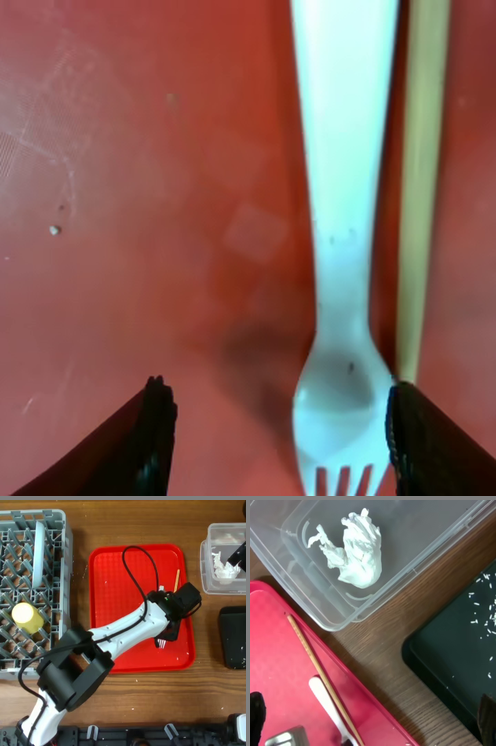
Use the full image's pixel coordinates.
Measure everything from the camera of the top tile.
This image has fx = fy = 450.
Along the approach direction, how far must the gripper still advance to reach the red tray at x=47, y=248 in inches? Round it.
1 in

In which lateral direction, left or right, does the red tray at x=47, y=248 sit relative to the gripper?
[1] left
[2] right
[1] left

How far is the wooden stick at x=422, y=207 from my fingertips?
[1] 1 in
[2] 2 in
[3] 4 in
[4] 7 in
[2] 2 in

Would you say the white fork at x=344, y=207 is left or right of the gripper?
[1] right
[2] left
[1] right

Please tell me the depth of the white fork at x=344, y=207 as seen from the camera.
[1] 6 in
[2] 2 in
[3] 4 in
[3] 4 in

